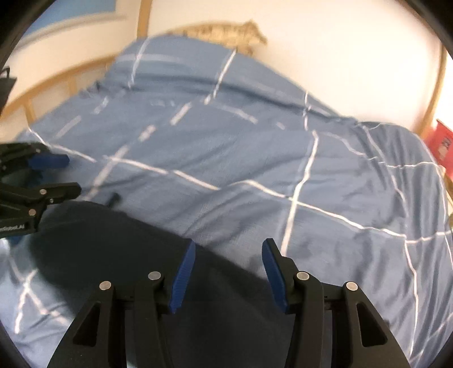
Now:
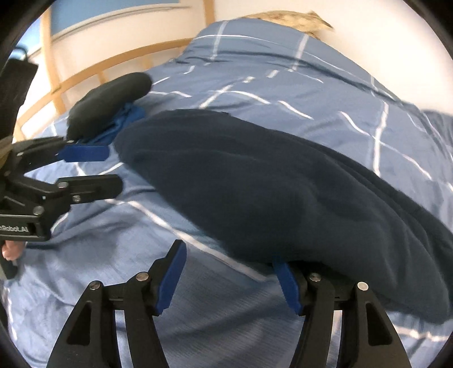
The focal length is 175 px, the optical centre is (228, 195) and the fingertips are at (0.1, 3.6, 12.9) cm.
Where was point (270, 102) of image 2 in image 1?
[167, 172]
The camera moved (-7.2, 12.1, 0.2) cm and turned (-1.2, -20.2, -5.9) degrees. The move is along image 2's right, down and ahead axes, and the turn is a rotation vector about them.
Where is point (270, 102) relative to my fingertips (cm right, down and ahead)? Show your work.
Same point in image 1: (167, 172)
Lens distortion: too large to triangulate
Estimated depth ≈ 27.5 cm
Right of the camera ≈ 7.4 cm
Down from the camera ≈ -16.5 cm
Offset = (right, down, depth) - fingertips = (7.4, -16.5, 27.5) - (0.1, 3.6, 12.9) = (7.3, -20.1, 14.6) cm
Between the fingers? no
